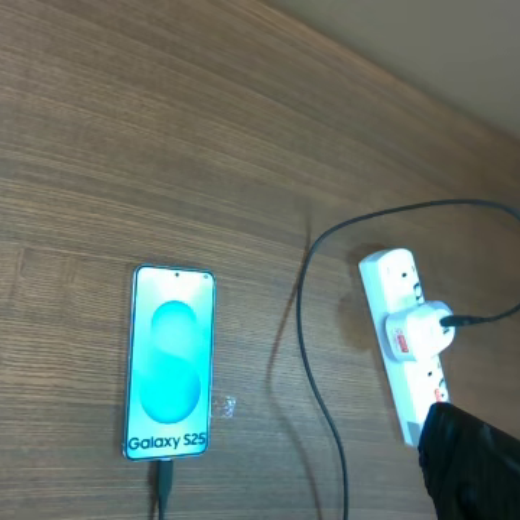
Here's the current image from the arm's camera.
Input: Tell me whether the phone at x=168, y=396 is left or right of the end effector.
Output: left
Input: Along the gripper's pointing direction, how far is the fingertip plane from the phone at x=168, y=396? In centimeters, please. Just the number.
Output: 20.8
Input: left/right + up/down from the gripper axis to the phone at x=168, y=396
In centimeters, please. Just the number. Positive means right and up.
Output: [-2.5, -18.1]
